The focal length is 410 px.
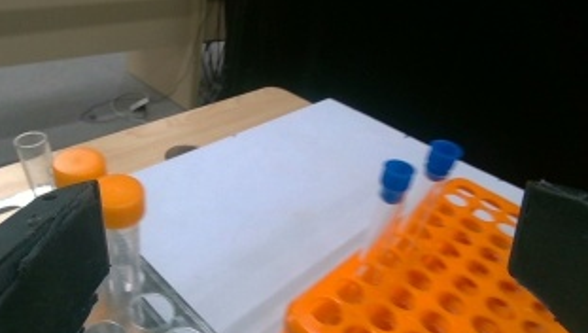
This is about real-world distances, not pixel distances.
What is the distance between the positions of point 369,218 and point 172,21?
154.2 cm

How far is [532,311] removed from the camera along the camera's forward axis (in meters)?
0.256

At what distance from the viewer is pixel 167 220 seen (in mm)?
327

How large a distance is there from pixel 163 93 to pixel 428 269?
1.907 m

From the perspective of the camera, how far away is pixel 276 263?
31.2 centimetres

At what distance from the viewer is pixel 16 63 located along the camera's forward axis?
1300 mm

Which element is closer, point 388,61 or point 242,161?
point 242,161

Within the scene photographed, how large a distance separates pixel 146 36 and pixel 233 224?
1.494 metres

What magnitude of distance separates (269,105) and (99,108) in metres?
1.456

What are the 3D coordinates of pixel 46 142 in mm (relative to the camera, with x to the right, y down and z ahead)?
(-121, -12, 192)

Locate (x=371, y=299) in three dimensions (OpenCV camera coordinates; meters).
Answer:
(0.044, 0.077, 0.237)

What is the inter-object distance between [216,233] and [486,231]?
208mm

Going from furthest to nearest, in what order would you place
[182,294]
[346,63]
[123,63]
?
[123,63] > [346,63] > [182,294]

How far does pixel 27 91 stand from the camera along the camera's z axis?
1837mm

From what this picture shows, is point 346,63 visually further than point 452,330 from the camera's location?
Yes

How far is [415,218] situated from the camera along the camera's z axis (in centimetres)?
31.5

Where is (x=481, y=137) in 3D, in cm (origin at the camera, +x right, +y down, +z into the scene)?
(47.9, -7.4, 109.5)

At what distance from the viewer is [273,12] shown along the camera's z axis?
4.552 feet

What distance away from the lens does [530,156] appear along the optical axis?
1.032m

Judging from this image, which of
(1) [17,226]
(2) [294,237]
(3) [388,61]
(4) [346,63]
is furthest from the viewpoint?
(4) [346,63]

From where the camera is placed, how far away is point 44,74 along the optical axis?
2.013m

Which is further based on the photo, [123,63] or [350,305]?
[123,63]

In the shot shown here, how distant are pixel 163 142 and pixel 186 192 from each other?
12.2 cm
